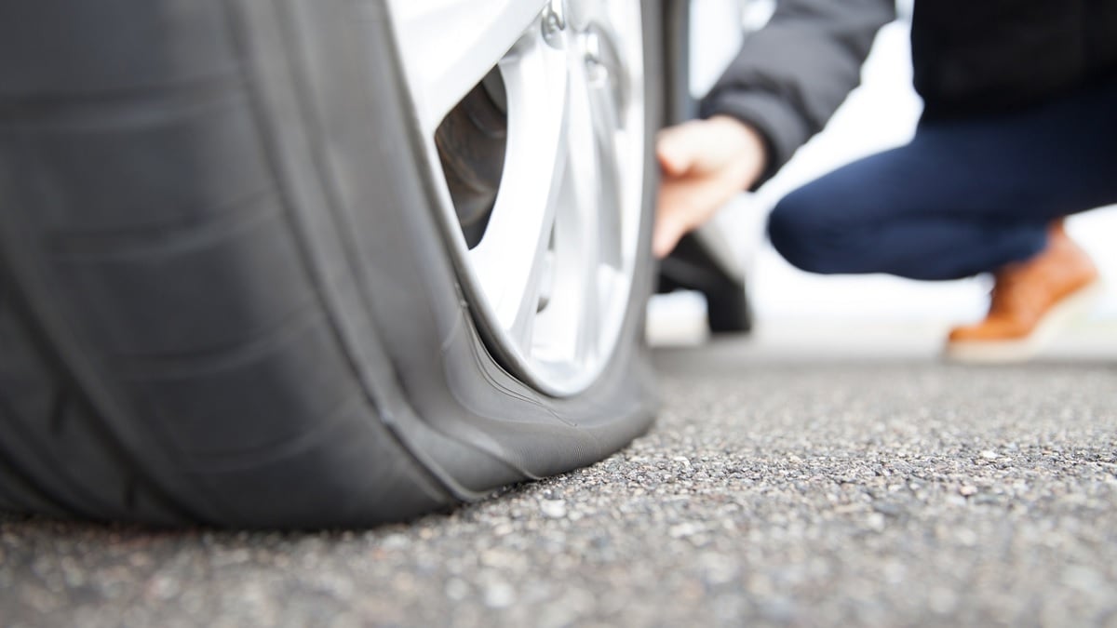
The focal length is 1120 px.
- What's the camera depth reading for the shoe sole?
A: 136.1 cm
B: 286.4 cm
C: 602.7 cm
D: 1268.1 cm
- A: 136.1 cm
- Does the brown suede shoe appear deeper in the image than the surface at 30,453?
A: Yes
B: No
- A: Yes
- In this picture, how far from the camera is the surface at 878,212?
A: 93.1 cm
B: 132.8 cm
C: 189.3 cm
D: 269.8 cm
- B: 132.8 cm
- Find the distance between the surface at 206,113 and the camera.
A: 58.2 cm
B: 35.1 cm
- A: 58.2 cm
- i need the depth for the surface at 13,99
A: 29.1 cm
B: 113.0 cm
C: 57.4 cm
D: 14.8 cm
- C: 57.4 cm
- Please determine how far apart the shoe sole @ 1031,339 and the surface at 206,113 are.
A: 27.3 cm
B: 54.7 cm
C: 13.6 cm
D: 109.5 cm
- D: 109.5 cm
